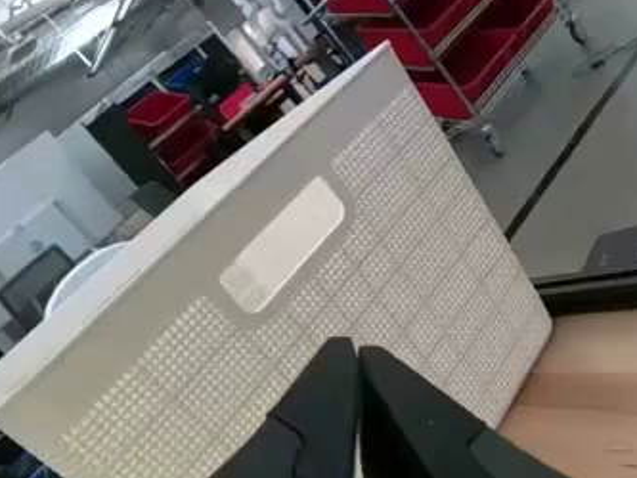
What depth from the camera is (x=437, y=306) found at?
350mm

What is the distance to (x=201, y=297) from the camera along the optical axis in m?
0.27

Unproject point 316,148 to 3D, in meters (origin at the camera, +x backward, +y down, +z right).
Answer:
(-0.312, -0.045, -0.001)

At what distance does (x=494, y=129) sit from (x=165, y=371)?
3.41m

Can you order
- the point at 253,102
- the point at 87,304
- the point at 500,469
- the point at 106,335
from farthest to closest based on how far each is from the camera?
the point at 253,102 → the point at 87,304 → the point at 106,335 → the point at 500,469

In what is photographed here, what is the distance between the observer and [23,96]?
196.89 inches

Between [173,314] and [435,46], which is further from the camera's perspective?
[435,46]

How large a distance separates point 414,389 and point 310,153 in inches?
9.19

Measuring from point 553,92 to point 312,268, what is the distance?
10.865ft

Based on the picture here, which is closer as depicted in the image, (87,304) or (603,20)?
(87,304)

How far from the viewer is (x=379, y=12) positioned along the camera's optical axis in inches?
122.69

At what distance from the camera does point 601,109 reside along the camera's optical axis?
2.76 m

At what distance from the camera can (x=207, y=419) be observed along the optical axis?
26.2 cm

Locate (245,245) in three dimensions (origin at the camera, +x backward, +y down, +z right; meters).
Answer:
(-0.279, 0.003, -0.033)

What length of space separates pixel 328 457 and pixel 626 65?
3.38 meters

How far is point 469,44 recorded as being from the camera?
340.6cm

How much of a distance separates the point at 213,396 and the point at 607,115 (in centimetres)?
279.6

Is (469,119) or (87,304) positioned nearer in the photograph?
(87,304)

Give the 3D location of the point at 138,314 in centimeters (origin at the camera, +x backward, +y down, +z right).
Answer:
(-24.8, 3.1, -7.3)

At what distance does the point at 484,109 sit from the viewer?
3350mm

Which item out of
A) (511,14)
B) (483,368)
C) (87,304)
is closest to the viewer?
(483,368)

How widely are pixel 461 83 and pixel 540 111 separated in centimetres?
42.1

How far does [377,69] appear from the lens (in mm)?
343
